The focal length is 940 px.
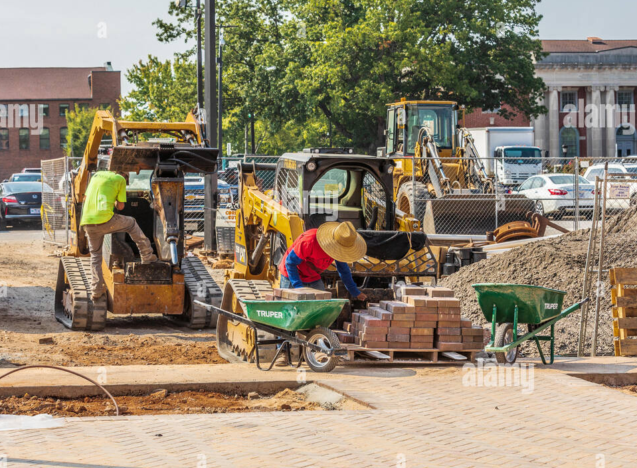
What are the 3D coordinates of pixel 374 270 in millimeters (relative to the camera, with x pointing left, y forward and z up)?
(-732, 12280, -474)

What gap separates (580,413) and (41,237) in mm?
24851

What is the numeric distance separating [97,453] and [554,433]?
3558 millimetres

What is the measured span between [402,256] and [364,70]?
2832 cm

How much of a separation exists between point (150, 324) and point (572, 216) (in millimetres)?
17506

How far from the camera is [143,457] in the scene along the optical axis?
21.7ft

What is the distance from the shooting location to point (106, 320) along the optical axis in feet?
46.2

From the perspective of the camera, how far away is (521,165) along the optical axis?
42351 mm

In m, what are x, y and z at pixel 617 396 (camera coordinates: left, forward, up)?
(-2.87, 9.14, -1.56)

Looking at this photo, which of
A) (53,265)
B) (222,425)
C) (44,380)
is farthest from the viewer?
(53,265)

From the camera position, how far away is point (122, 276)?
1364 centimetres

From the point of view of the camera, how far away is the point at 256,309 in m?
10.0

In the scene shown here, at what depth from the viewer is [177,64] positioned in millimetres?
53186

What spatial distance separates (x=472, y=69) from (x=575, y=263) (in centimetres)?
2604

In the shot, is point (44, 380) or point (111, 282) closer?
point (44, 380)

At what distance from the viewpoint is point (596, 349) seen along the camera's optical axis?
1239 cm

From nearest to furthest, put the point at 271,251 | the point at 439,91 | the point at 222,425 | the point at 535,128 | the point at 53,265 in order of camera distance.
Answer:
the point at 222,425, the point at 271,251, the point at 53,265, the point at 439,91, the point at 535,128

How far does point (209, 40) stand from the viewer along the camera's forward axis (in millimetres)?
23474

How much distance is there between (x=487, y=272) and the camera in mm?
17196

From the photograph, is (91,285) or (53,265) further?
(53,265)

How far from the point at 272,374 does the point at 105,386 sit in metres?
1.71

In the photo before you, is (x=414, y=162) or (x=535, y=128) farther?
(x=535, y=128)

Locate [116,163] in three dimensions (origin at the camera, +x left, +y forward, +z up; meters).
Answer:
(2.87, 13.37, 1.00)
